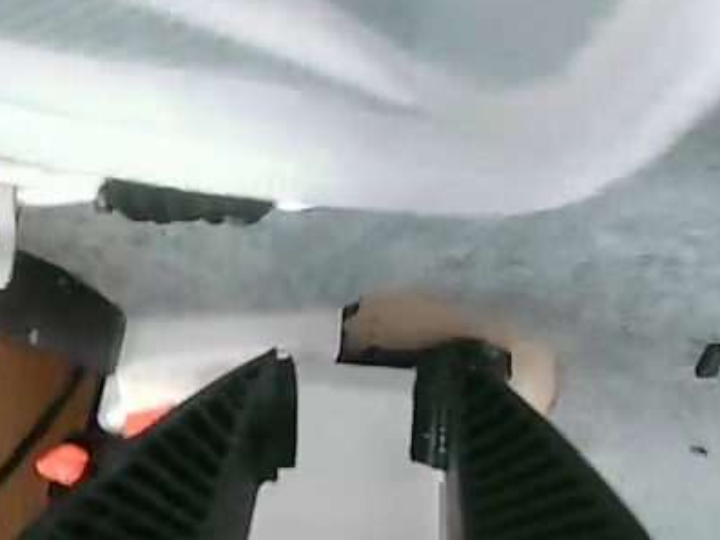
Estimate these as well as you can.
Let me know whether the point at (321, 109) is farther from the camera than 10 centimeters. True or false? true
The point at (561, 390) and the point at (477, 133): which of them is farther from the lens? the point at (561, 390)
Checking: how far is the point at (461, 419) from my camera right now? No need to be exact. 11 centimeters
